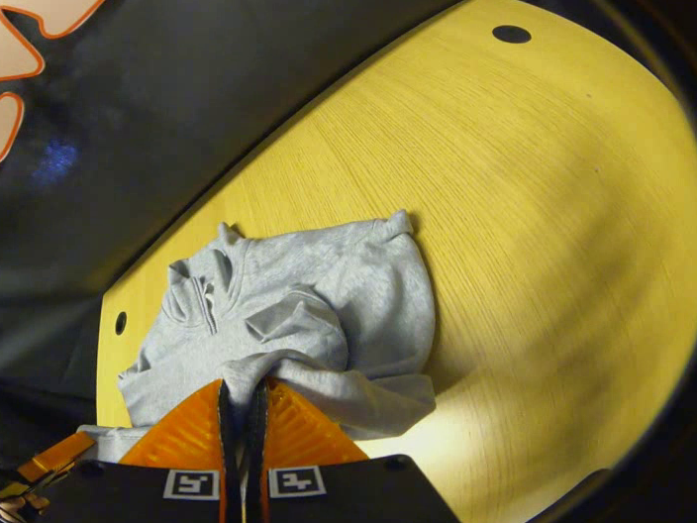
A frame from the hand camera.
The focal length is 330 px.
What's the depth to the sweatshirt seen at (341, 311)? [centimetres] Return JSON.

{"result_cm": 24.7}

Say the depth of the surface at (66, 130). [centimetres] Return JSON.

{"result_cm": 24.5}

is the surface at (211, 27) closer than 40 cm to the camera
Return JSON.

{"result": true}

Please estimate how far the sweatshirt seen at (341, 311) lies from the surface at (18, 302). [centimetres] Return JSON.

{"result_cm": 66.1}

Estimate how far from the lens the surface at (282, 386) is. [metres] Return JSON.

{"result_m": 0.125}

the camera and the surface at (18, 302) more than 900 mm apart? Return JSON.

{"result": false}

